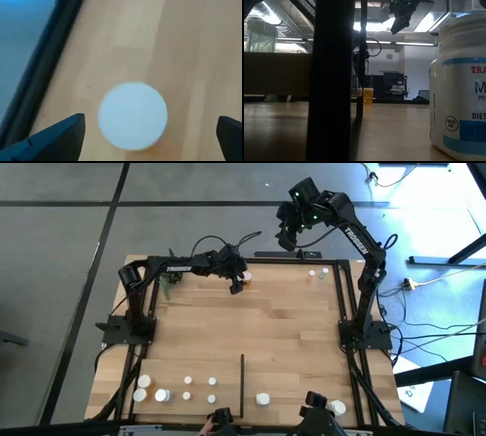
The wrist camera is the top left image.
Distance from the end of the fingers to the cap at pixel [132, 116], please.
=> 2.5 cm
